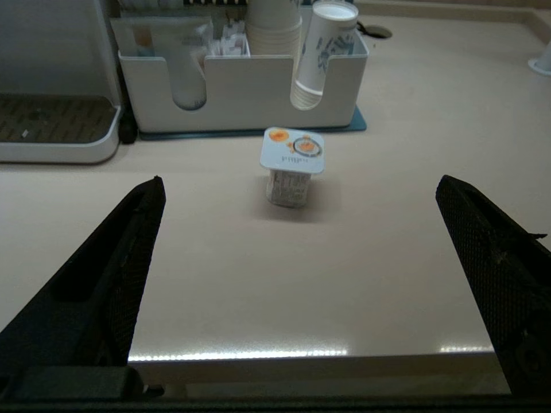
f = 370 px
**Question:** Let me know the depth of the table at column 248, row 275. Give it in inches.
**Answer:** Somewhere near 14 inches.

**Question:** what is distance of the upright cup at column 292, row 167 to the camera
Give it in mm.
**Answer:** I'd estimate 361 millimetres.

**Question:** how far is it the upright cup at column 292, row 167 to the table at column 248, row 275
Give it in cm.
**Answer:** Best guess: 11 centimetres.

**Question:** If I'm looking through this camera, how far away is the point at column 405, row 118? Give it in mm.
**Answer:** 533 millimetres, roughly.

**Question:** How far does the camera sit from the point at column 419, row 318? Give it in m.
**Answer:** It's about 0.33 metres away.

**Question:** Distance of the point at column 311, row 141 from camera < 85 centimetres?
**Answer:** Yes

